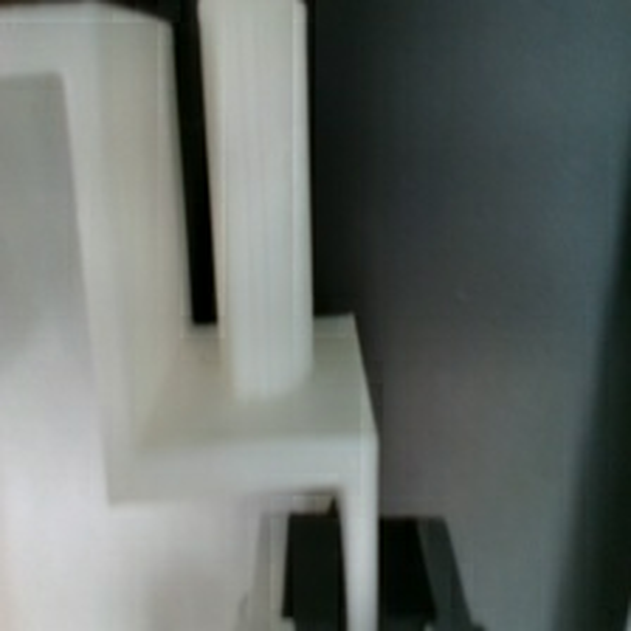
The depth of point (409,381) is 10 centimeters.
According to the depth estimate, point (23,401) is 9 centimeters from the camera.
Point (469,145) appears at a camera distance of 9 centimeters.
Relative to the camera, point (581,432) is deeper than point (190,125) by 2 centimeters.
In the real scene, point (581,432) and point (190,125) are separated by 9 centimeters, point to point.
